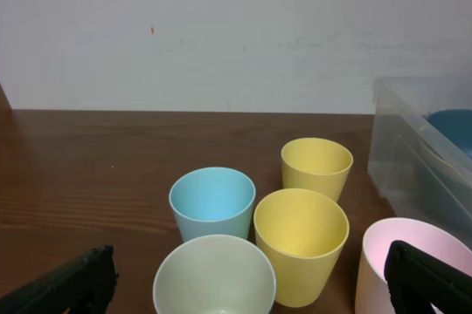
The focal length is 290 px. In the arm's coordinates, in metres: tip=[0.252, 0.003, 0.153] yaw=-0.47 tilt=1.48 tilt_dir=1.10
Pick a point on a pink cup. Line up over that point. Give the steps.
Pink cup: pixel (416, 232)
Spot straight below the gripper: below the picture
Offset right in the picture ~ 0.139 m
Offset up in the picture ~ 0.097 m
Picture right, in the arm's axes = (cos(yaw), sin(yaw)) = (cos(-0.47), sin(-0.47)) = (0.892, -0.453)
Picture up, in the arm's axes = (-sin(yaw), cos(yaw)) = (0.453, 0.892)
Move = offset right * picture right + offset up * picture up = 0.139 * (0.892, -0.453) + 0.097 * (0.453, 0.892) = (0.168, 0.024) m
New position = tip + move = (0.252, 0.003) + (0.168, 0.024) = (0.420, 0.027) m
Distance to move = sqrt(0.168**2 + 0.024**2) = 0.170 m
Already lined up (within 0.02 m)? 0.170 >= 0.02, so no
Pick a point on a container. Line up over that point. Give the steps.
Container: pixel (441, 192)
Spot straight below the gripper: below the picture
Offset right in the picture ~ 0.171 m
Offset up in the picture ~ 0.127 m
Picture right, in the arm's axes = (cos(yaw), sin(yaw)) = (cos(-0.47), sin(-0.47)) = (0.892, -0.453)
Picture up, in the arm's axes = (-sin(yaw), cos(yaw)) = (0.453, 0.892)
Move = offset right * picture right + offset up * picture up = 0.171 * (0.892, -0.453) + 0.127 * (0.453, 0.892) = (0.210, 0.036) m
New position = tip + move = (0.252, 0.003) + (0.210, 0.036) = (0.462, 0.039) m
Distance to move = sqrt(0.210**2 + 0.036**2) = 0.213 m
Already lined up (within 0.02 m)? 0.213 >= 0.02, so no
